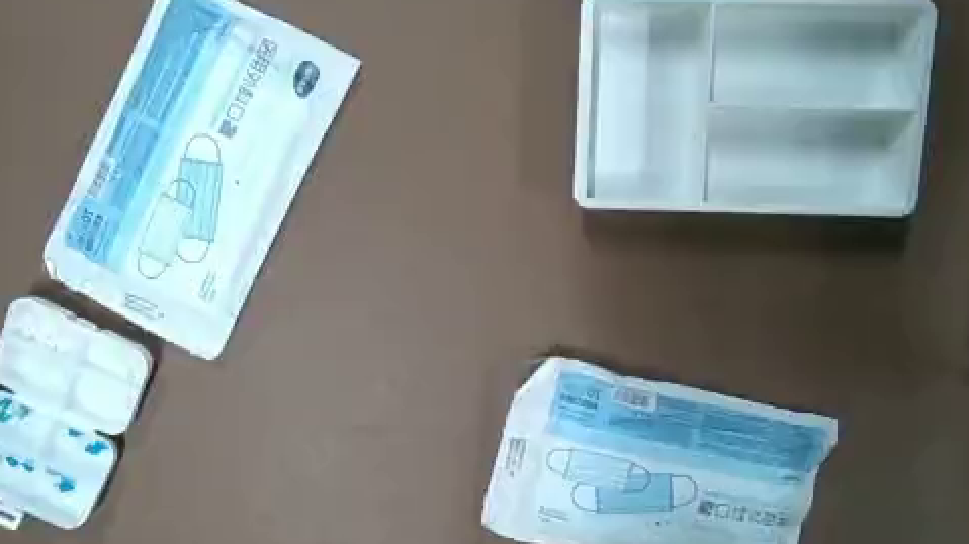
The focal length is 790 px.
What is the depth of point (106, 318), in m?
0.588
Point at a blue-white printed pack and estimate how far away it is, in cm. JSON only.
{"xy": [229, 96], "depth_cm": 55.6}
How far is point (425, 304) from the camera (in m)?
0.584
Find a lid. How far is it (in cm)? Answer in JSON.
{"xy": [81, 373], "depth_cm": 58.5}
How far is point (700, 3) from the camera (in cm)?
53.0
